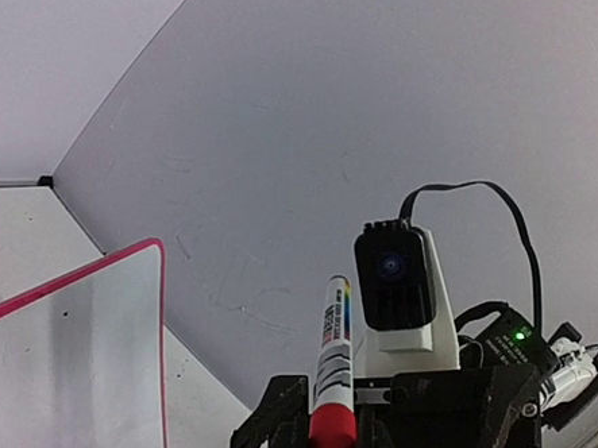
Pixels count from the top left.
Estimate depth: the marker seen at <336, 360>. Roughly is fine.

approx. 13 centimeters

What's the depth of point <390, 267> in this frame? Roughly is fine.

approx. 23 centimeters

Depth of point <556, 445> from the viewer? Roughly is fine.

approx. 64 centimeters

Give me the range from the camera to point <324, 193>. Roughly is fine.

approx. 70 centimeters

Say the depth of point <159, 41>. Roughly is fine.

approx. 75 centimeters

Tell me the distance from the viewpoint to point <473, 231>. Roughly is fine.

approx. 65 centimeters

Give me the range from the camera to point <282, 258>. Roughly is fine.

approx. 73 centimeters

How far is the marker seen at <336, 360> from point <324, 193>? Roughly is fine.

approx. 59 centimeters

